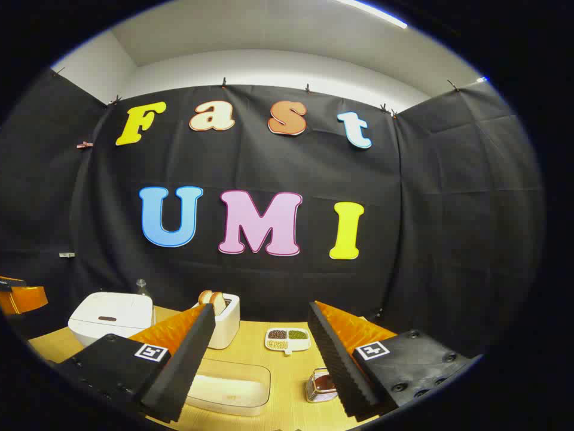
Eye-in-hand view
Camera-to-point at x=136, y=241 range?
A) 27.2 in
B) 49.3 in
A

Camera-to-point at x=141, y=322 range?
A) 3.7 in
B) 11.6 in
C) 2.1 in
D) 6.6 in
B

Camera-to-point at x=198, y=215 range?
A) 58.1 in
B) 15.9 in
C) 111.2 in
D) 30.4 in
D

Camera-to-point at x=339, y=304 range?
A) 34.7 in
B) 24.7 in
A

Camera-to-point at x=400, y=190 range?
A) 24.7 in
B) 41.3 in
B

Camera-to-point at x=411, y=196 range?
A) 38.2 in
B) 60.8 in
A

